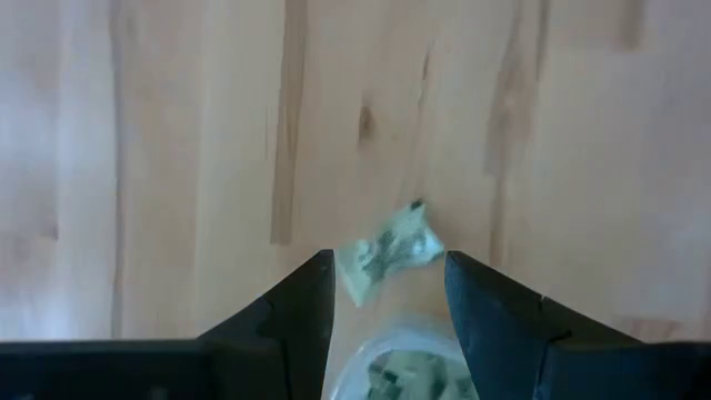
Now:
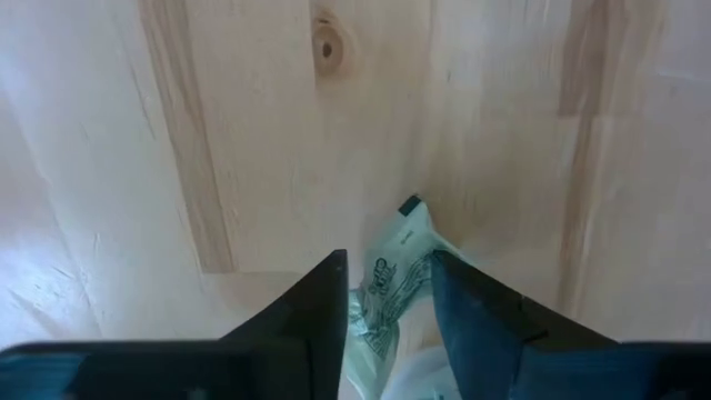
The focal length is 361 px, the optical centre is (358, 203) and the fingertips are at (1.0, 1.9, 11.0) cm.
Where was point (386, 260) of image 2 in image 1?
[391, 232]
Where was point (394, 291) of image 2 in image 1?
[391, 247]
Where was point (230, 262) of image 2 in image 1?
[289, 237]
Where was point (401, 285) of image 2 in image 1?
[396, 245]
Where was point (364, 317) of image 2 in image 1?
[368, 255]
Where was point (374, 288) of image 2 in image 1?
[380, 242]
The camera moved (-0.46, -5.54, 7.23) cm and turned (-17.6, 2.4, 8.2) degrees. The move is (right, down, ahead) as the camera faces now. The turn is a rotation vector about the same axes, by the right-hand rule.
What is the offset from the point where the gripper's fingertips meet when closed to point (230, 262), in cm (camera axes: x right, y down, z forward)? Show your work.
In image 1: (289, 237)
Lens distortion: small
With the camera's turn undone = (289, 237) rotated by (17.6, -2.4, -8.2) degrees = (270, 136)
Shift in y = 136 - 262 = -126 px
Pixels from centre = 136 - 203 = -67 px
Depth = (focal length × move down - pixels from centre × move ahead) / shift = (361 × (-5.54) - (-67) × 7.23) / (-126) = (-1999.94 - (-484.41)) / (-126) = -1515.53 / (-126) = 12.0 cm
Right of the camera = (x - centre x) × depth / focal length = (230 - 358) × 12.0 / 361 = -4.3 cm
Down from the camera = (y - centre y) × depth / focal length = (262 - 203) × 12.0 / 361 = 2.0 cm
Offset = (right, down, depth) - fingertips = (-4.3, 2.0, 12.0) - (1.0, 1.9, 11.0) = (-5.3, 0.1, 1.0) cm
Between the fingers? no
